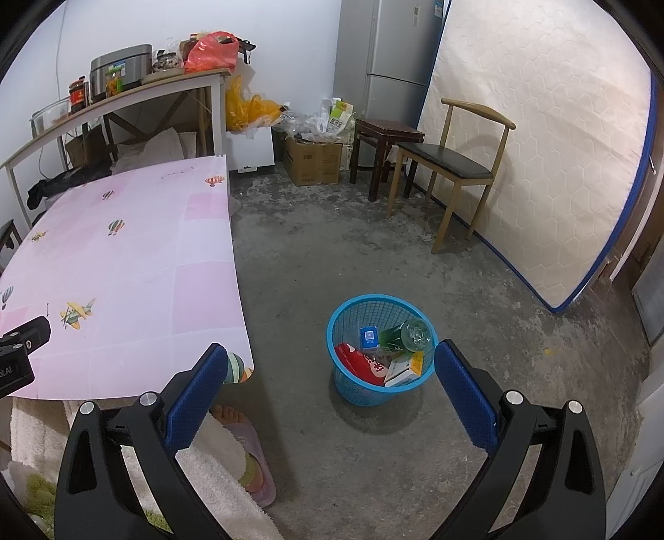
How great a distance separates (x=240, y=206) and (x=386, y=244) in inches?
31.12

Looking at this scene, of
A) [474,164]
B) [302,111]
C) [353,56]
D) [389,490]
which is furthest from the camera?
[302,111]

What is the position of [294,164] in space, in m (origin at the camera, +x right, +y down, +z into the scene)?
(-0.212, -0.673, 1.468)

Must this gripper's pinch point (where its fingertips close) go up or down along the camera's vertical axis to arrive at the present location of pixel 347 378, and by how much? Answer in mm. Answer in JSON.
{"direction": "down", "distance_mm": 174}

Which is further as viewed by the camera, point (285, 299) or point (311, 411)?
point (285, 299)

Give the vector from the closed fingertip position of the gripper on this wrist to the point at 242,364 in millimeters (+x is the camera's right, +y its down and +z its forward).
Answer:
(-71, 37, 62)

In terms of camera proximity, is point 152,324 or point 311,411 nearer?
point 152,324

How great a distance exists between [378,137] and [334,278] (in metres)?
0.812

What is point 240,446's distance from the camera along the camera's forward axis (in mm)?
391

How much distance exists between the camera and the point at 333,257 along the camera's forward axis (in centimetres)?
104.0

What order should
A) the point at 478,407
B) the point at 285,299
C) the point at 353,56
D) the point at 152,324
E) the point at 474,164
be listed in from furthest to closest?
the point at 353,56 → the point at 474,164 → the point at 285,299 → the point at 152,324 → the point at 478,407

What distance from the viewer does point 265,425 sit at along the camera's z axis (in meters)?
0.546

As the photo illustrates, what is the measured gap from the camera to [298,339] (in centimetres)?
75.0

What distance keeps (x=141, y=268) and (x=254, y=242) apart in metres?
0.840

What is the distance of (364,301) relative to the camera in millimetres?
605

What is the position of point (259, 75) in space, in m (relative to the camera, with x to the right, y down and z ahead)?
(-0.558, -1.587, 1.540)

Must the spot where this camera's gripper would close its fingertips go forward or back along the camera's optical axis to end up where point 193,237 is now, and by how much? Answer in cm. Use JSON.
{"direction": "forward", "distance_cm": 17.4}

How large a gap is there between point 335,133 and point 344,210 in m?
0.579

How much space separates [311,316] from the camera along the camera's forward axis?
2.682ft

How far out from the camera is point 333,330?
21.18 inches

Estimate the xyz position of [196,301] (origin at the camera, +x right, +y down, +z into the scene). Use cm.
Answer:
(-13.1, 2.7, 22.9)

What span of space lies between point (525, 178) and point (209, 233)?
1339 mm

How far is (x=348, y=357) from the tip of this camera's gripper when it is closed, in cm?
41.1

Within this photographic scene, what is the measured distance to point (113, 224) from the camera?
32.2cm

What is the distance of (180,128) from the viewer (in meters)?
1.215

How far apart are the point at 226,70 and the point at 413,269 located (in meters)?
1.044

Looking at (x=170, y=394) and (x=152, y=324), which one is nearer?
(x=170, y=394)
